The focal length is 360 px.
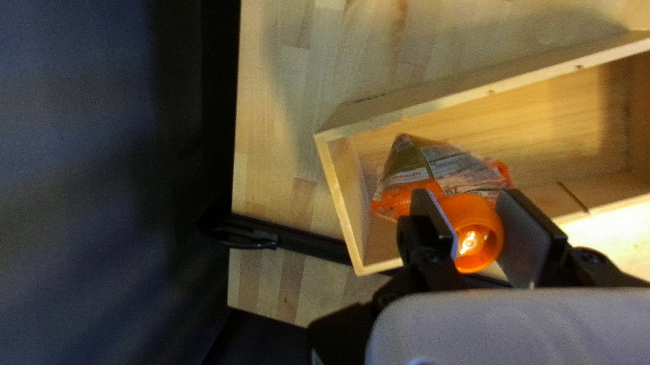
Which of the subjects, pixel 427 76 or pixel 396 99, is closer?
pixel 396 99

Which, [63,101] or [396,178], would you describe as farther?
[63,101]

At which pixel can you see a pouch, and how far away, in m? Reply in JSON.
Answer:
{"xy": [434, 168], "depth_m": 0.216}

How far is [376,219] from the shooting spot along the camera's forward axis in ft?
1.213

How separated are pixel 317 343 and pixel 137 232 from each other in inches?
18.75

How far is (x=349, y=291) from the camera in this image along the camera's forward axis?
0.456 m

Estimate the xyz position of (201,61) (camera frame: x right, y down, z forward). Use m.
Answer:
(-0.191, -0.202, 0.559)

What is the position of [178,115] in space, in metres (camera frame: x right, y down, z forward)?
(-0.216, -0.110, 0.530)

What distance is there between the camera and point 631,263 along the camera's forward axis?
1.202ft

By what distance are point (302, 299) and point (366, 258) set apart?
0.665 ft

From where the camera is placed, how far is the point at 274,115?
382 millimetres

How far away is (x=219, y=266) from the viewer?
2.550 feet

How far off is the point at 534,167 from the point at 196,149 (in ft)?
1.606

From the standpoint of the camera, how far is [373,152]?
1.193 ft

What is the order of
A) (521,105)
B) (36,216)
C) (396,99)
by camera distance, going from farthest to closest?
(36,216), (521,105), (396,99)

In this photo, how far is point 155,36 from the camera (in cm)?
45.5

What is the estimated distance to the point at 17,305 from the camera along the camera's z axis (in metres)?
0.347

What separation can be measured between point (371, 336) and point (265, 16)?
33.9cm
